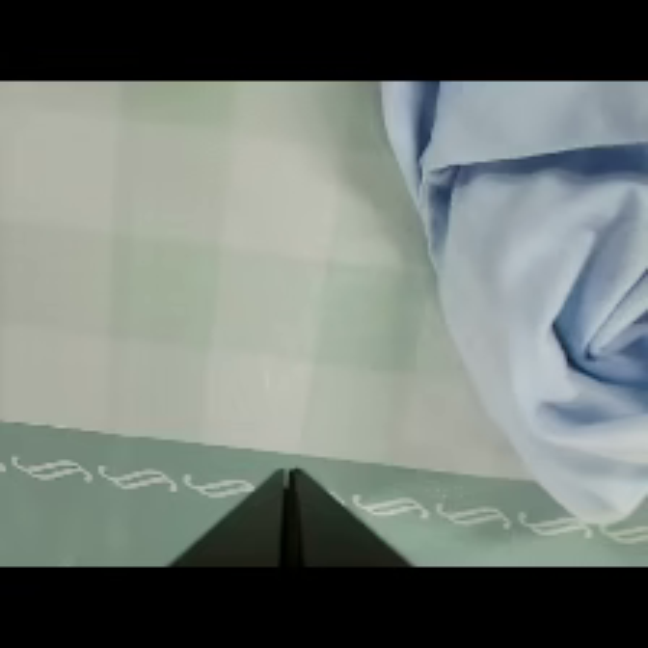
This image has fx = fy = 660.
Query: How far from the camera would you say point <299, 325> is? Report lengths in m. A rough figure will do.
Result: 0.27 m
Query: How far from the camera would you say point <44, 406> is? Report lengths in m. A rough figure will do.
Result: 0.28 m
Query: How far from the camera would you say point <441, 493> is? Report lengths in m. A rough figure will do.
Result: 0.30 m
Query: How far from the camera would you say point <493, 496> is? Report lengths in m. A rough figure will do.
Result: 0.30 m
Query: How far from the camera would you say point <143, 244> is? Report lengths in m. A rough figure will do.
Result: 0.26 m
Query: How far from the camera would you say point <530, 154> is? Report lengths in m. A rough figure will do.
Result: 0.24 m
